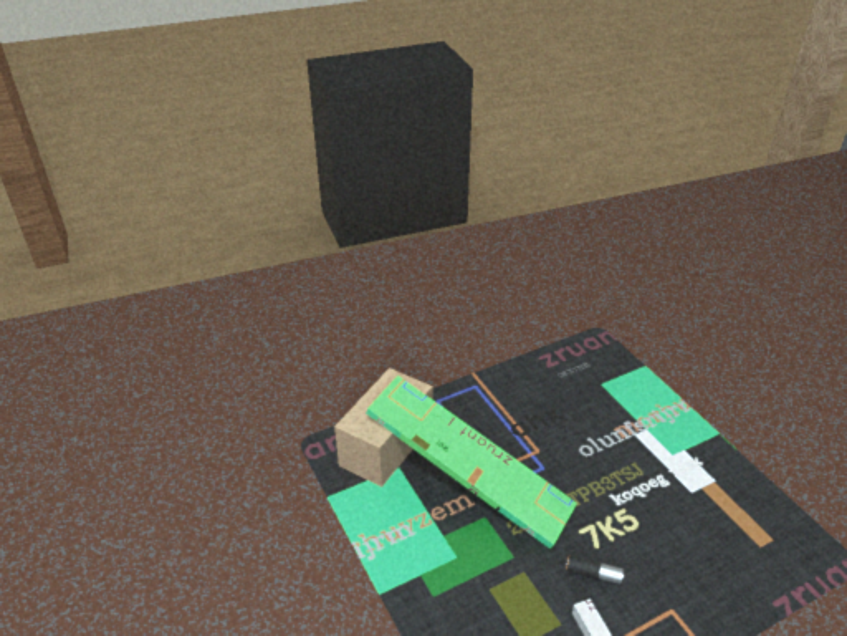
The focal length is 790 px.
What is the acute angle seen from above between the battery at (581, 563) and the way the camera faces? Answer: Roughly 73 deg
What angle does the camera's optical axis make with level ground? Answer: Roughly 40 deg
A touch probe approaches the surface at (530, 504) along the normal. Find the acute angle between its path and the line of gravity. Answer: Roughly 19 deg
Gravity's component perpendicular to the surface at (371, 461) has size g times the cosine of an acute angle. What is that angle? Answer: Roughly 90 deg
